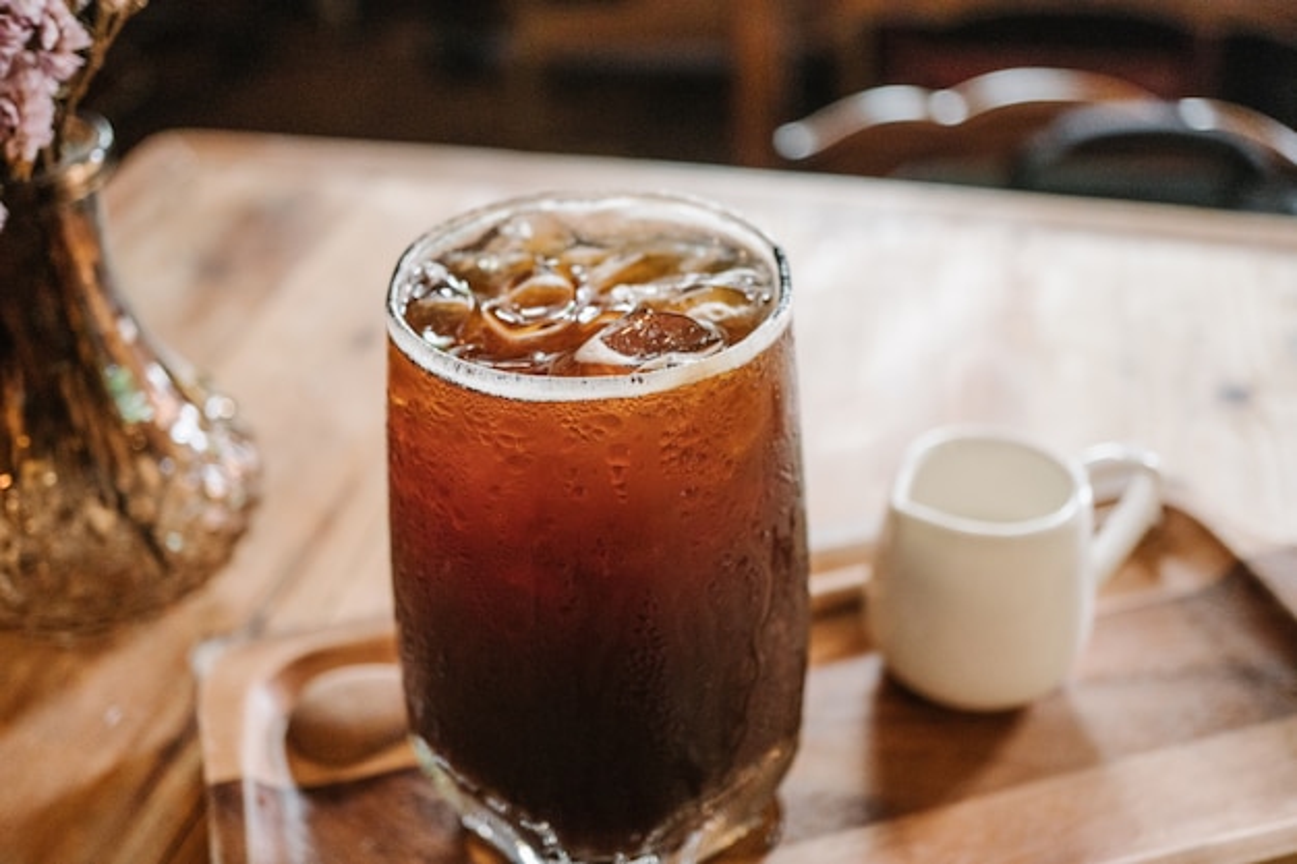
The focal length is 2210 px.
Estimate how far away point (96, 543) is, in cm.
53.2
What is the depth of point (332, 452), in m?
0.620
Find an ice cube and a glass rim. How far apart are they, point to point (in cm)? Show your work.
Ice cube: at (651, 340), depth ~ 42.0 cm
Glass rim: at (585, 382), depth ~ 40.3 cm
Difference across the image ~ 1.5 cm
Depth difference = 42.0 - 40.3 = 1.7 cm
Distance = sqrt(difference across the image**2 + depth difference**2) = sqrt(1.5**2 + 1.7**2) = 2.3 cm
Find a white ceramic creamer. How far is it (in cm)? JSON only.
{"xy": [999, 562], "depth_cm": 48.1}
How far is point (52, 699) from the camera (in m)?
0.522
